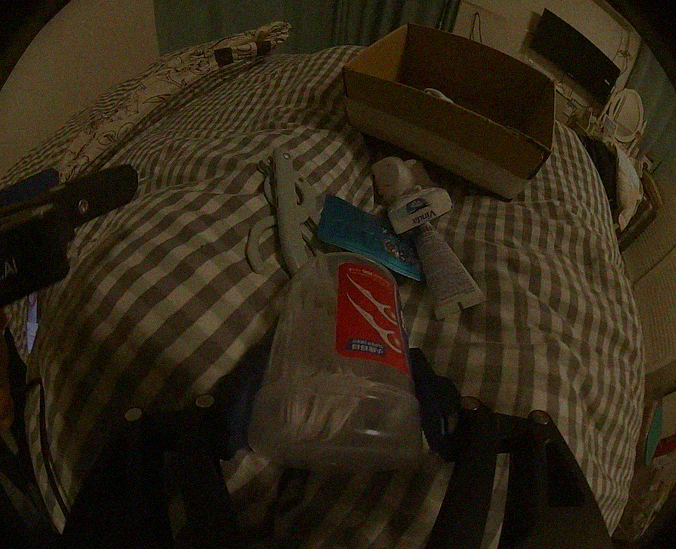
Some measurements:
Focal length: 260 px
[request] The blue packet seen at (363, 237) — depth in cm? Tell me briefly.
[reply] It's about 17.8 cm away.
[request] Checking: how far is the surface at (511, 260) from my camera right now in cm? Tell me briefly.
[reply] 15.9 cm.
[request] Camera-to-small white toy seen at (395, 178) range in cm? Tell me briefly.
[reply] It's about 23.4 cm away.
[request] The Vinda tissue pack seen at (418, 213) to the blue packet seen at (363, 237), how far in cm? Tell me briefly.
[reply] approx 5.0 cm
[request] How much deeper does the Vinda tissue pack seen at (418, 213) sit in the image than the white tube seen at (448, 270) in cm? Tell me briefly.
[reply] That's about 2.5 cm.
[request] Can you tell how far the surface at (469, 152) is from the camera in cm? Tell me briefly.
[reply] The camera is 20.3 cm from the surface at (469, 152).
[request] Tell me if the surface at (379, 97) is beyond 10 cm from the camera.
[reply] Yes
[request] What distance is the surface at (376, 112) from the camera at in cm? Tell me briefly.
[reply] It's about 22.3 cm away.
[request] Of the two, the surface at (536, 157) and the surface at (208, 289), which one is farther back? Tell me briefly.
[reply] The surface at (536, 157), I'd say.
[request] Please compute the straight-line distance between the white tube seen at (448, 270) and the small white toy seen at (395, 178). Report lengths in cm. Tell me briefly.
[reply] Straight line: 11.8 cm.
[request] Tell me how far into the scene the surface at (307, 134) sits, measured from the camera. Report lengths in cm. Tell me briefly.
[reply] It's roughly 21.7 cm from the lens.
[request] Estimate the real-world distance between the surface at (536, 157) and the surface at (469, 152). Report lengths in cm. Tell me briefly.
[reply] Close to 6.8 cm.
